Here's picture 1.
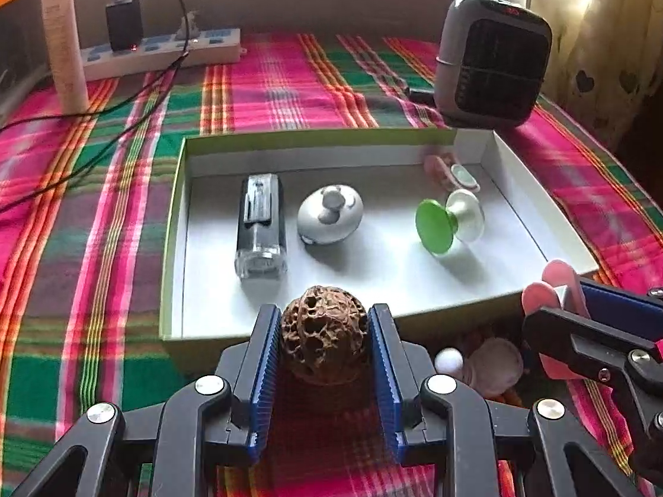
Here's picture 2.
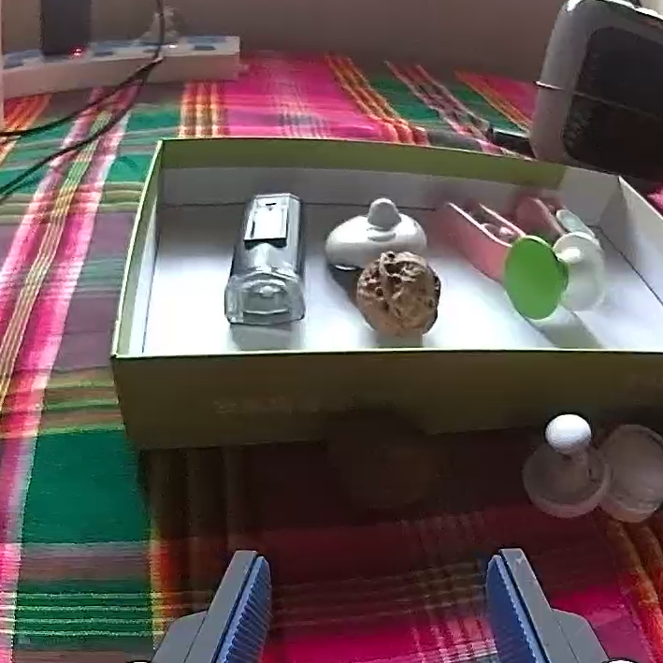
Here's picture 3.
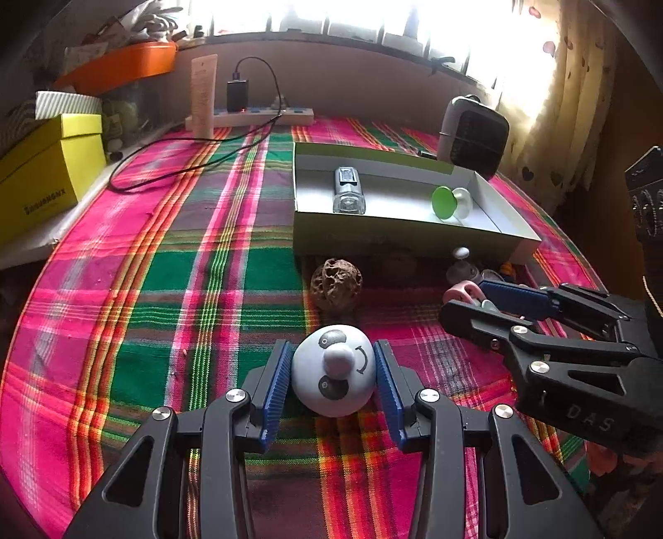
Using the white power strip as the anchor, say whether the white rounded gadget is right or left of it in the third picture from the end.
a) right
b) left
a
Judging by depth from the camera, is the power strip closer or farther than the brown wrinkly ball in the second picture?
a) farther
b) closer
a
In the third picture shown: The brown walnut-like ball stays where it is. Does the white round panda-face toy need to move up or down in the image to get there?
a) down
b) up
b
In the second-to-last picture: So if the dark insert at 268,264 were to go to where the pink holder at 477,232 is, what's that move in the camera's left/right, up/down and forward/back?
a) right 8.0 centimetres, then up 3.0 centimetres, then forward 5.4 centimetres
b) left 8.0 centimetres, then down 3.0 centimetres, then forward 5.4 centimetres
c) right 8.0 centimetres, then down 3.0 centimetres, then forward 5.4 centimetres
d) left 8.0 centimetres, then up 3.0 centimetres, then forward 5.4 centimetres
a
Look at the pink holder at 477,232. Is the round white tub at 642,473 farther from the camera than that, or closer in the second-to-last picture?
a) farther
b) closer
b
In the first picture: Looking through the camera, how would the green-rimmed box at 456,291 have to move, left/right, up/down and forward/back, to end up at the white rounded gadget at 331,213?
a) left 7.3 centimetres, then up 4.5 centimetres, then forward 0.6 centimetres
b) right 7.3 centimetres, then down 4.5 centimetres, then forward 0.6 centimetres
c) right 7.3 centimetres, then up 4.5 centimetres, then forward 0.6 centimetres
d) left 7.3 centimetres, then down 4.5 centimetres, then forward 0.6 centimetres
a
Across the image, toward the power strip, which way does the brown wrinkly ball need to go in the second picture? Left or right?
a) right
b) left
b
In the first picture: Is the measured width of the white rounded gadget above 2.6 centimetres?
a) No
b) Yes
b
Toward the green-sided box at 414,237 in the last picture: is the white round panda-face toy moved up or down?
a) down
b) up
b
